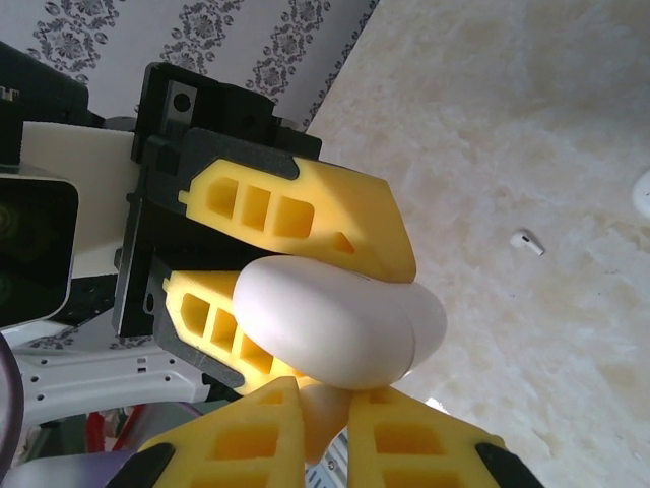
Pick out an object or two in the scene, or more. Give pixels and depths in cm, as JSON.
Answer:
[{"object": "case", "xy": [336, 316], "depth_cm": 7.5}]

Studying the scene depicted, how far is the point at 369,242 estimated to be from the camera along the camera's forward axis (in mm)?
92

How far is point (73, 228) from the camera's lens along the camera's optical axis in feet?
0.364

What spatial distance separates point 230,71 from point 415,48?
290 mm

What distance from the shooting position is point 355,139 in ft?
1.963

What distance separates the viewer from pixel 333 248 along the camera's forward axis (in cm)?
9.6

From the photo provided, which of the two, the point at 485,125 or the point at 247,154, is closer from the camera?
the point at 247,154

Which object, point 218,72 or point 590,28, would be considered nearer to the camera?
point 590,28

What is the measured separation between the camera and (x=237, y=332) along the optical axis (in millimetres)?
112

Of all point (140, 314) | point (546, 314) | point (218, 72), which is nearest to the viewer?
point (140, 314)

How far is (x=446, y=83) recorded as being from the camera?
514mm

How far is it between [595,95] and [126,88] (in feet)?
1.912

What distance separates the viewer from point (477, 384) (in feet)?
1.284

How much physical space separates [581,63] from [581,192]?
14.2 centimetres

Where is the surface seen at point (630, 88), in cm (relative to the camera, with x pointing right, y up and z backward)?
(28.5, 14.9, -36.9)

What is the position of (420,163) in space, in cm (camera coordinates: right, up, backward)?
(12.2, 10.8, -50.8)

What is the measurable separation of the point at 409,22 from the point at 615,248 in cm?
43.3

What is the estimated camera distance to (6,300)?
4.00 inches
